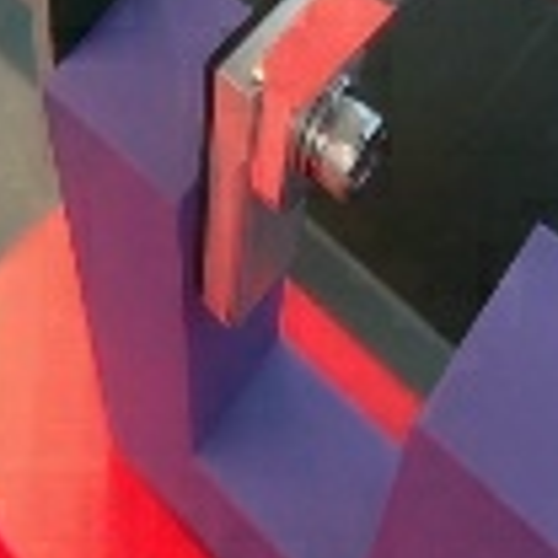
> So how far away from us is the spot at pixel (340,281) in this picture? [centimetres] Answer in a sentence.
The camera is separated from the spot at pixel (340,281) by 31.8 centimetres.
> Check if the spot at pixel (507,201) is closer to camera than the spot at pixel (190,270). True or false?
False
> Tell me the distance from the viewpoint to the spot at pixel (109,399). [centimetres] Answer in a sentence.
In this image, the depth of the spot at pixel (109,399) is roughly 19.3 centimetres.
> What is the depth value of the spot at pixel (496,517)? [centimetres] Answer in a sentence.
The spot at pixel (496,517) is at a depth of 11.1 centimetres.
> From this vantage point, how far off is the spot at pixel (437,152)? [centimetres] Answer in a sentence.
The depth of the spot at pixel (437,152) is 29.5 centimetres.
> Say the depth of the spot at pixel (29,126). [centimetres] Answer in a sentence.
The spot at pixel (29,126) appears at a camera distance of 34.2 centimetres.
